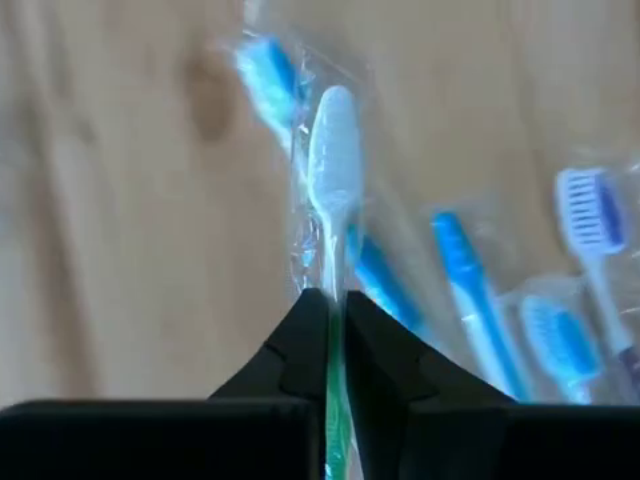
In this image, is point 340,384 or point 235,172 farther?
point 235,172

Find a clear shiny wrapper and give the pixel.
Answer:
(334, 200)

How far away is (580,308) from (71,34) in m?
0.21

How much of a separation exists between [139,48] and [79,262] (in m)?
0.08

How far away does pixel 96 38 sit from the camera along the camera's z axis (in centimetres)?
15.7

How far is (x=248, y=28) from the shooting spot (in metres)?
0.16

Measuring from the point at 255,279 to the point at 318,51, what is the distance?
0.09 meters

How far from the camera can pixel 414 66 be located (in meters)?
0.16

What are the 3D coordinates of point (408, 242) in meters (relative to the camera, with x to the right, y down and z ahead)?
(0.032, 0.001, 0.158)

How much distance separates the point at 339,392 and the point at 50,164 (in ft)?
0.45

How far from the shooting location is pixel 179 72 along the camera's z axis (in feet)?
0.52

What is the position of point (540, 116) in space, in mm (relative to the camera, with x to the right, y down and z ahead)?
(79, -44, 160)

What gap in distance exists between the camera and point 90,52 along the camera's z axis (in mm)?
157

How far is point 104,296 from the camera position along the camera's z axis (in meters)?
0.16

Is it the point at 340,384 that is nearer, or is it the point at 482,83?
the point at 340,384

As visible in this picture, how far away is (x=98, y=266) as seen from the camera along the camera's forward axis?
15.7cm

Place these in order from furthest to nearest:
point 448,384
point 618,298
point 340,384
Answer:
point 618,298
point 340,384
point 448,384

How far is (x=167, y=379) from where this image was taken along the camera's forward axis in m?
0.16
